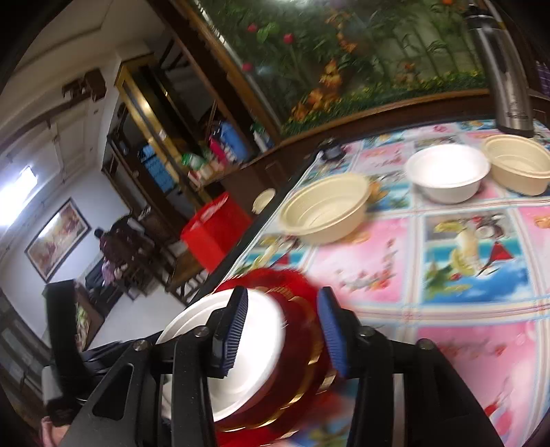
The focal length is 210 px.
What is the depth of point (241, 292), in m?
0.115
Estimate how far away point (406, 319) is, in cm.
15.1
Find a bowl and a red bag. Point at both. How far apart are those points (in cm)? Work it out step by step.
Bowl: pixel (447, 173), depth ~ 23.6 cm
Red bag: pixel (218, 225), depth ~ 63.7 cm
Difference in the image plane ~ 44.9 cm
Depth difference = 63.7 - 23.6 = 40.1 cm
Straight-line distance = sqrt(difference in the image plane**2 + depth difference**2) = sqrt(44.9**2 + 40.1**2) = 60.2 cm
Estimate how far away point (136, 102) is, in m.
1.566
